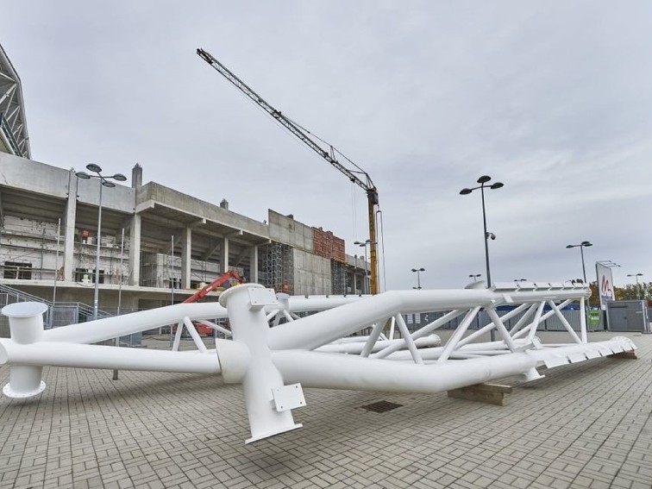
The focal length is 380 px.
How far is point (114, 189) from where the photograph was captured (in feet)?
112

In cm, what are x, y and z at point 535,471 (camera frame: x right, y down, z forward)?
(224, 244, 416)

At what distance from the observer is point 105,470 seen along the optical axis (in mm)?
4235

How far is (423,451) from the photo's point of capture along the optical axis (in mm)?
4795

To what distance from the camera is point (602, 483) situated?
12.7 ft

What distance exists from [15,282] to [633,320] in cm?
4252

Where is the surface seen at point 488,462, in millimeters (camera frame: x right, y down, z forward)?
(1846, 2490, 4397)

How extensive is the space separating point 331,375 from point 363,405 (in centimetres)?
305

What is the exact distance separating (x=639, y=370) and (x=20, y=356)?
1435 cm

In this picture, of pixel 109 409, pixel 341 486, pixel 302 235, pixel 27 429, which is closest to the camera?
pixel 341 486

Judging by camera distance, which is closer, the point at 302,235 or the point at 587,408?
the point at 587,408

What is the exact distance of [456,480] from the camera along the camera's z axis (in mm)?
3952

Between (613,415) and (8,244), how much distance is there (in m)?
42.0

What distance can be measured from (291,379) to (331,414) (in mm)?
2676

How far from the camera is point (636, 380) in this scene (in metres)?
9.23

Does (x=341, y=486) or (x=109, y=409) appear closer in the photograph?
(x=341, y=486)

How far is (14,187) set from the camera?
27.5m

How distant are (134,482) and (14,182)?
107 feet

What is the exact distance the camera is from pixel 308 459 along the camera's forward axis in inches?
180

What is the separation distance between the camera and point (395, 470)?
421cm

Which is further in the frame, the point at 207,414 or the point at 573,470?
the point at 207,414

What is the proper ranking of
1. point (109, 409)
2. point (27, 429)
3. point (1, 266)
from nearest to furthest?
point (27, 429), point (109, 409), point (1, 266)

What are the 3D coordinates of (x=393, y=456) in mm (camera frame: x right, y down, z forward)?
(812, 2569, 4624)
